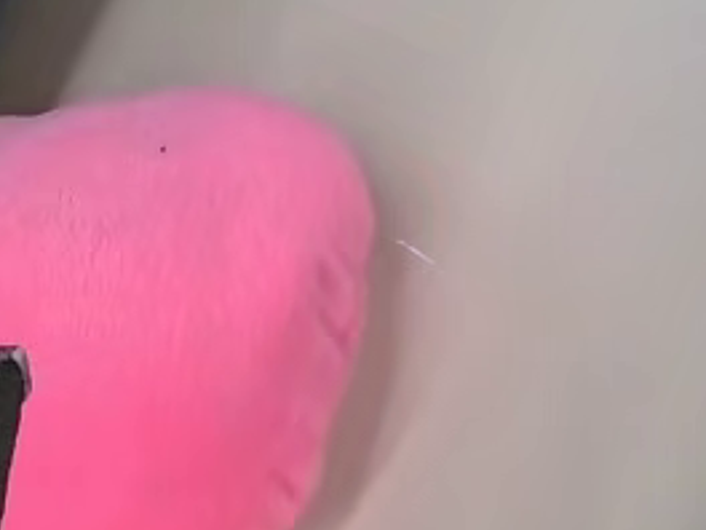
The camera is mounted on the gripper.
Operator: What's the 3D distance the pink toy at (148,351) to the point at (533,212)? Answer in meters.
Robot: About 0.083 m.
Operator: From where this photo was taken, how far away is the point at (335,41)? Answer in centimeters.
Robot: About 22.4 cm.
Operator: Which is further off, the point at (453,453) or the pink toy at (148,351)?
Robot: The point at (453,453) lies farther out.
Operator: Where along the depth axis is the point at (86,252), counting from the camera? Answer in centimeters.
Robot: Approximately 16.4 cm.
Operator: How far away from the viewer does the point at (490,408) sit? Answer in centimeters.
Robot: Maybe 19.0 cm.
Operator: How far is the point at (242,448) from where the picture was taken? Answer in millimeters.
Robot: Somewhere near 164 mm.
